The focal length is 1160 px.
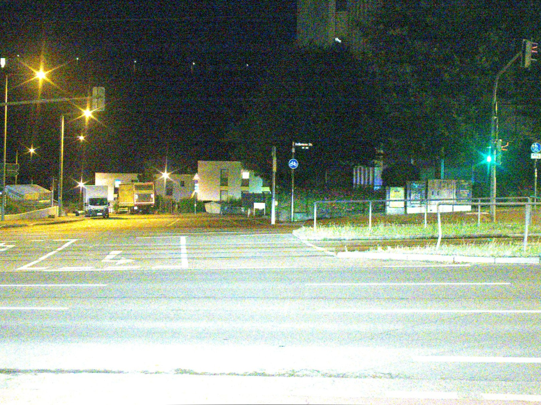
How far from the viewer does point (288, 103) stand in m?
55.7

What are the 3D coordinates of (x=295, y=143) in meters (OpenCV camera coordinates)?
(1.20, -2.82, 55.81)

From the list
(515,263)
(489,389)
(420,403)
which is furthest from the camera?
(515,263)

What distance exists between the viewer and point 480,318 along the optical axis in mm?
13485

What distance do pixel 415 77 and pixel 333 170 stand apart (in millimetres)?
9593

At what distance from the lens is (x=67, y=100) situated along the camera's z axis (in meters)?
49.2

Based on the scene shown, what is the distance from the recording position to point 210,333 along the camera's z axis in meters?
12.1

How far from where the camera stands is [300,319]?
520 inches

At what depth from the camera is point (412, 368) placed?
10.1m

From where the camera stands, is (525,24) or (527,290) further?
(525,24)

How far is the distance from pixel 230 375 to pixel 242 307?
4941 mm

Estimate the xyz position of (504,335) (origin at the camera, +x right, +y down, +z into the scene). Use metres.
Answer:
(2.44, 1.38, 12.08)

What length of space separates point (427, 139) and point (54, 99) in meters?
16.0

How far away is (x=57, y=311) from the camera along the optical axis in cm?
1393

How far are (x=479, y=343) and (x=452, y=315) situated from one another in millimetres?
2230

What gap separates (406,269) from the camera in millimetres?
19952

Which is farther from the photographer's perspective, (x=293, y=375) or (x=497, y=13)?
(x=497, y=13)

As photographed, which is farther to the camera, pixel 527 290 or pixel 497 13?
pixel 497 13

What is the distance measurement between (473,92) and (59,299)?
1512 inches

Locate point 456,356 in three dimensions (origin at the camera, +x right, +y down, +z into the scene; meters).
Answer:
(1.73, 1.42, 10.77)

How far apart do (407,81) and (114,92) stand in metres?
12.5

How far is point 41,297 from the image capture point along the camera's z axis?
15.7 meters

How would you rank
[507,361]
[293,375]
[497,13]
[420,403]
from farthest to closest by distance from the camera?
[497,13] → [507,361] → [293,375] → [420,403]
